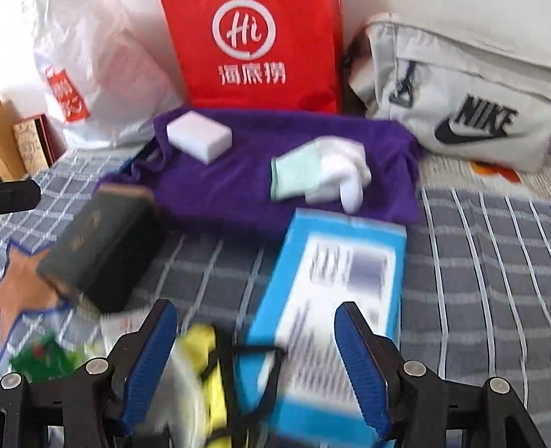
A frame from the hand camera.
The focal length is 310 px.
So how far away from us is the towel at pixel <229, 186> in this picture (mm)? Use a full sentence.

The range from the camera to the towel at pixel <229, 186> is 354 millimeters.

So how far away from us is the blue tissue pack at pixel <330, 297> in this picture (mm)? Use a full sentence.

The range from the camera to the blue tissue pack at pixel <330, 297> is 189 millimeters.

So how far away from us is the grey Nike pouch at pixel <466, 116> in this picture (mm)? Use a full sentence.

The range from the camera to the grey Nike pouch at pixel <466, 116> is 320 millimeters.

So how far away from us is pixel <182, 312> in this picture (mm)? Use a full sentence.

The range from the camera to pixel <182, 312> is 252 millimeters.

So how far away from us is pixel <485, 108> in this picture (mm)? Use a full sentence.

The range from the camera to pixel <485, 108> is 305 millimeters.

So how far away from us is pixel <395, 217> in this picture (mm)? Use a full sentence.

The range from the camera to pixel <395, 217> is 260 millimeters.

